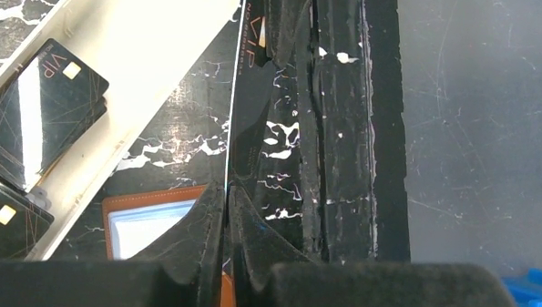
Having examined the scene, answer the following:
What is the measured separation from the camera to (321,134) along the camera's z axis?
17.99 inches

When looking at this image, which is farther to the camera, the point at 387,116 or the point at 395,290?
the point at 387,116

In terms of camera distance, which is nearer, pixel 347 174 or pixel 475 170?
pixel 347 174

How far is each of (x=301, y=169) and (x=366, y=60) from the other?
15.7 cm

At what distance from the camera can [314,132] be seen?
0.45m

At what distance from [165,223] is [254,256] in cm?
29.7

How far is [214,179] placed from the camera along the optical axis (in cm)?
39.0

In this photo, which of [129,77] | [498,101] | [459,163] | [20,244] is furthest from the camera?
[498,101]

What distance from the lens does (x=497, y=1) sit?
596 millimetres

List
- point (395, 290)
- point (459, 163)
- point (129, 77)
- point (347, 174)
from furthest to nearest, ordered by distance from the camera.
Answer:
1. point (459, 163)
2. point (347, 174)
3. point (129, 77)
4. point (395, 290)

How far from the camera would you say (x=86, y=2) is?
1.019 feet

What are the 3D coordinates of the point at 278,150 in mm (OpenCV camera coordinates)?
(7, -3, 425)

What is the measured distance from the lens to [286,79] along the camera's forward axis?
1.417ft

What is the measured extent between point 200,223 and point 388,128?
429 mm

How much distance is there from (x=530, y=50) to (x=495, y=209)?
0.25 m

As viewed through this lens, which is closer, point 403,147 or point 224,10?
point 224,10

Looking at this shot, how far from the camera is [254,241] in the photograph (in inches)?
3.52

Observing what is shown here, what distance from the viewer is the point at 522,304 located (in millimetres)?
465

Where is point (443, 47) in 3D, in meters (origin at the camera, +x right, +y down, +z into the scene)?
(0.227, -0.140, 0.543)

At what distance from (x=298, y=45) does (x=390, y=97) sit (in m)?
0.14

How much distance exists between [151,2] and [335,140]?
24.9cm

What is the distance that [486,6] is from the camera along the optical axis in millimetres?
585

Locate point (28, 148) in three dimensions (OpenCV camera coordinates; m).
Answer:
(-0.172, -0.003, 0.263)
